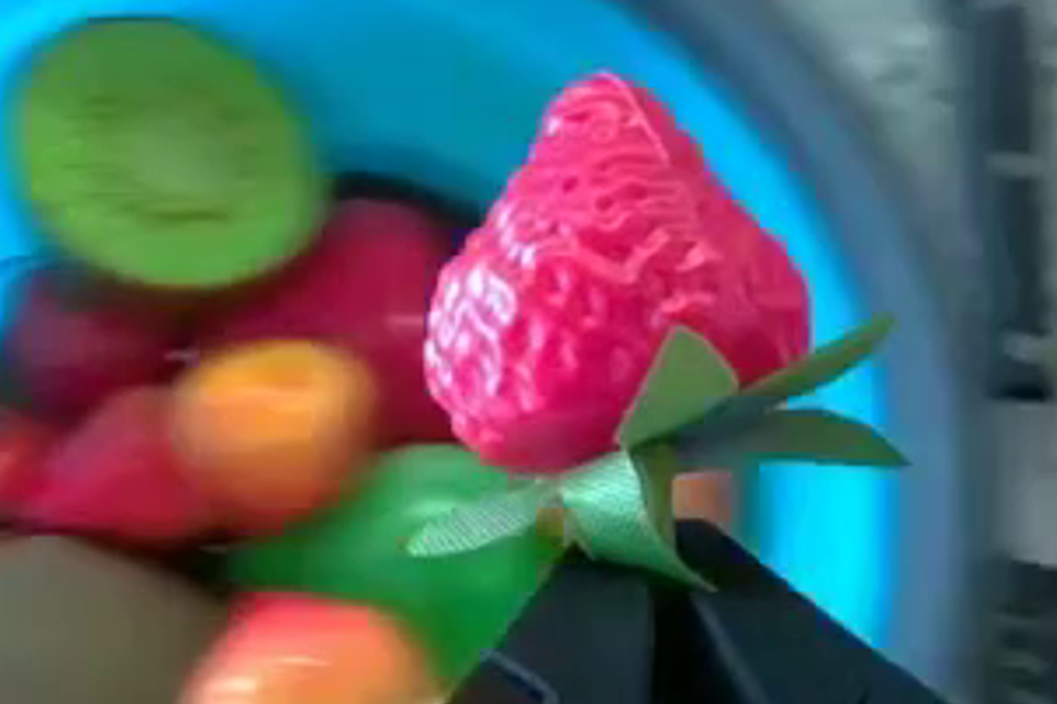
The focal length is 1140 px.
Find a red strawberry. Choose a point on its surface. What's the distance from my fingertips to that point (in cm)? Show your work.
Where the fingertips would meet: pixel (648, 589), depth ≈ 11.0 cm
Red strawberry: pixel (617, 253), depth ≈ 10.0 cm
Forward = object depth - fingertip depth = 10.0 - 11.0 = -1.0 cm
Right of the fingertips ≈ -0.4 cm
Down from the fingertips ≈ -3.1 cm
Total distance = √(forward² + right² + down²) = √((-1.0)² + (-0.4)² + (-3.1)²) = 3.3 cm
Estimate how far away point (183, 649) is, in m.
0.165
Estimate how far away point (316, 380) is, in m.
0.173
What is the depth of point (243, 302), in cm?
18.8
